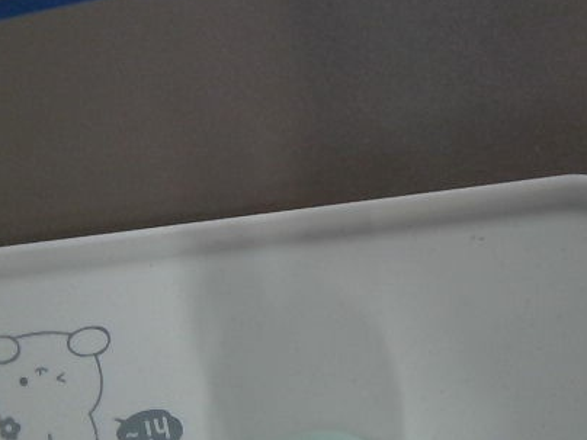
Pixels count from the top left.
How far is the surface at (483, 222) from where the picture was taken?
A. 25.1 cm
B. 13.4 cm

A.

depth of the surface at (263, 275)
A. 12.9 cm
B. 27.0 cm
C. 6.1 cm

B.

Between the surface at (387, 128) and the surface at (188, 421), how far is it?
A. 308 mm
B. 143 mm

B.

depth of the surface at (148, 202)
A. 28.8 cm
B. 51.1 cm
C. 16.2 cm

A.

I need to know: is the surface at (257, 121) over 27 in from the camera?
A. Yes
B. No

B.

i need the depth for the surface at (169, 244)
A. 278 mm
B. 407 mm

A.

